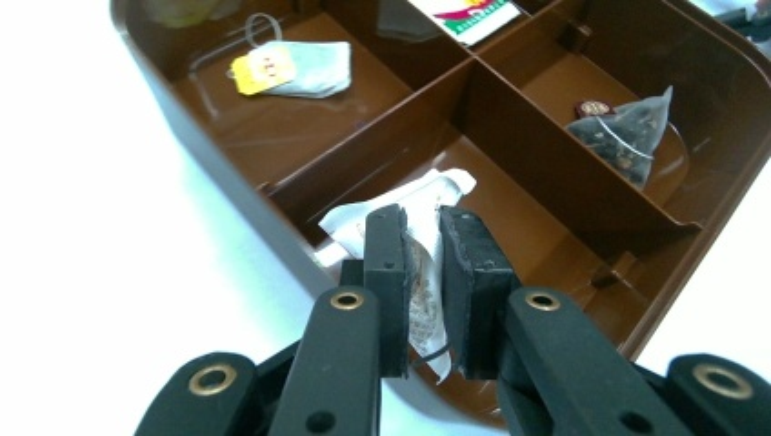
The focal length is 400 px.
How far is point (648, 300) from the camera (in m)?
0.143
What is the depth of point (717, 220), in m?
0.158
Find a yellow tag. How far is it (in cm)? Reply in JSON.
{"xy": [264, 69], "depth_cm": 22.5}
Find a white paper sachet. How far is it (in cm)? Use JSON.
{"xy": [437, 189], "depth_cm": 11.7}
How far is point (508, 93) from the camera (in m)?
0.190
